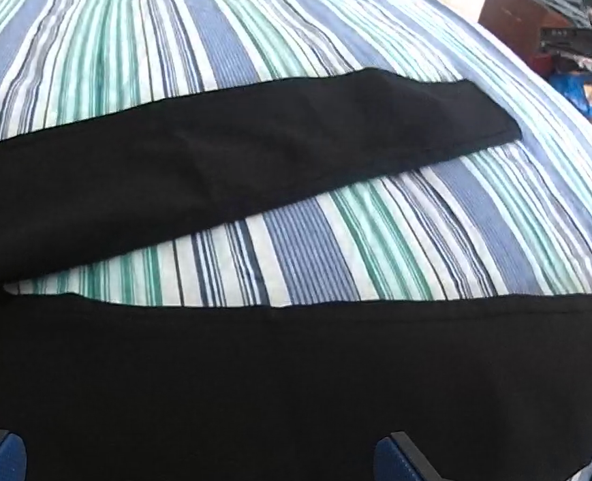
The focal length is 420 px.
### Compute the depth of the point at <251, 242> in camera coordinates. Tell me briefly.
The point at <251, 242> sits 30.9 centimetres from the camera.

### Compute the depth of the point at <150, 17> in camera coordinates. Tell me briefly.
The point at <150, 17> sits 56.2 centimetres from the camera.

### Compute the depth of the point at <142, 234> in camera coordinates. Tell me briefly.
The point at <142, 234> sits 28.9 centimetres from the camera.

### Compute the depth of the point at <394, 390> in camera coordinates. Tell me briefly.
The point at <394, 390> sits 24.0 centimetres from the camera.

